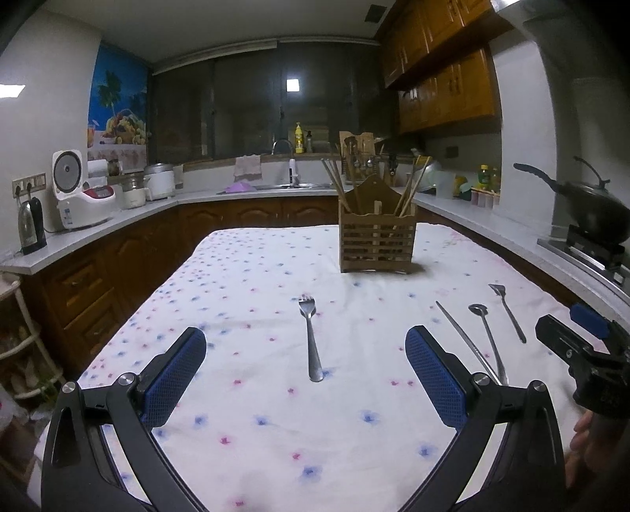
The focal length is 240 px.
From where this photo was taken, how far away is the surface at (x=207, y=110)? (Unit: m) Digits only.
Answer:
1.8
I want to know how far the surface at (x=145, y=380) is from the surface at (x=304, y=166). (Unit: m) Digits only.
Answer:
1.9
Locate the wooden slatted caddy with one point.
Answer:
(x=377, y=244)
Where in the image do you see a fork, and how far from the camera (in m)?
Answer:
(x=310, y=339), 0.3 metres
